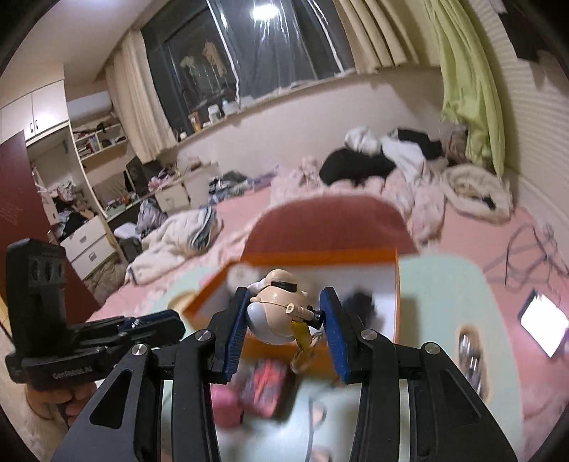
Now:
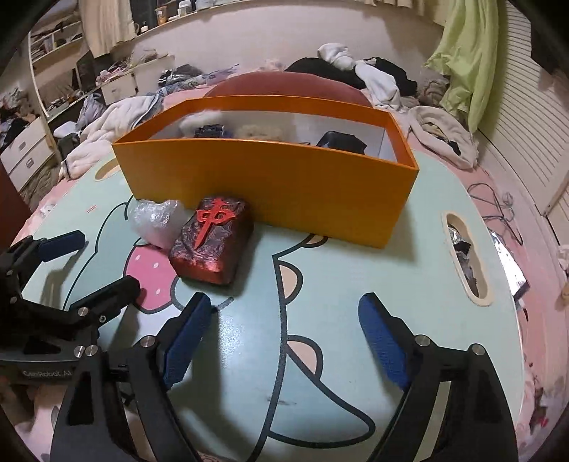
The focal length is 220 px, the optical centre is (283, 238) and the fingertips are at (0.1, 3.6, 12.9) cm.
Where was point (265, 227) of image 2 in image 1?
[305, 372]
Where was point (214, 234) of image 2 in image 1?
[266, 391]
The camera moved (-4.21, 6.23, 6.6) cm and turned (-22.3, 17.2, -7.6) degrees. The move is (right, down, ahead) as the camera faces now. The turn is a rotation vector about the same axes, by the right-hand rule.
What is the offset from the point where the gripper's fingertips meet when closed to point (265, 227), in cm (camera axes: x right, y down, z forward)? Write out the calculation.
Match in image 1: (305, 372)
Lens distortion: too large to triangulate
Depth by eye: about 16.1 cm
Right of the camera = (x - centre x) * depth / focal length = (265 - 283) * 16.1 / 220 = -1.3 cm
Down from the camera = (y - centre y) * depth / focal length = (227 - 238) * 16.1 / 220 = -0.8 cm
Offset = (right, down, depth) - fingertips = (-1.3, -0.8, 16.1) - (0.1, 3.6, 12.9) = (-1.4, -4.4, 3.2) cm
Would closing now pinch that exact spot? no
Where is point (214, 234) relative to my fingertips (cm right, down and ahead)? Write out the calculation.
Match in image 1: (266, 391)
Lens distortion: too large to triangulate
Depth by eye: about 12.2 cm
Right of the camera: about -4.0 cm
Down from the camera: about -0.2 cm
Offset = (right, down, depth) - fingertips = (-4.0, -0.2, 12.2) - (0.1, 3.6, 12.9) = (-4.1, -3.8, -0.7) cm
Would closing now pinch that exact spot? no
